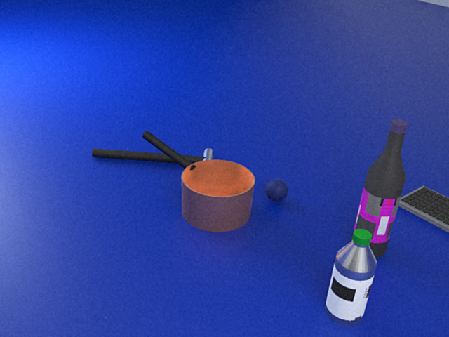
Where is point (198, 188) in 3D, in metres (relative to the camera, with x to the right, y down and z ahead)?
(-0.064, 0.050, 1.216)

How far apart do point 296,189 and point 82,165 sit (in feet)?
1.905

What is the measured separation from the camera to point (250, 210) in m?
1.151

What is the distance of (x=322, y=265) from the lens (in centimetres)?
101.8

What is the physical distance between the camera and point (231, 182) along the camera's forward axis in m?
1.214

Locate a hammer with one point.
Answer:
(147, 156)

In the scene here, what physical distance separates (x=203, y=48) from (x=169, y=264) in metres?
1.634

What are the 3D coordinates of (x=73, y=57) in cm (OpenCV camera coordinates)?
(-67.1, -49.4, 216.3)

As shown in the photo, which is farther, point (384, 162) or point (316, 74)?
point (316, 74)

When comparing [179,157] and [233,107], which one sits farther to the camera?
[233,107]

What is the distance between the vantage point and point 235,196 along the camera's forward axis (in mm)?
1061

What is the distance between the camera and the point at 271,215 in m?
1.171

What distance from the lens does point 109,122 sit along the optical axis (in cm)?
158.0

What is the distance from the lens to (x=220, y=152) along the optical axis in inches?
56.88

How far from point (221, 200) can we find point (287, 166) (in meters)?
0.394

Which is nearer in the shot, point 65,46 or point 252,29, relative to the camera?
point 65,46

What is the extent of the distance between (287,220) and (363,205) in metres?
0.203

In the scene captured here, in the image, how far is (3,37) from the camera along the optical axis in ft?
7.777
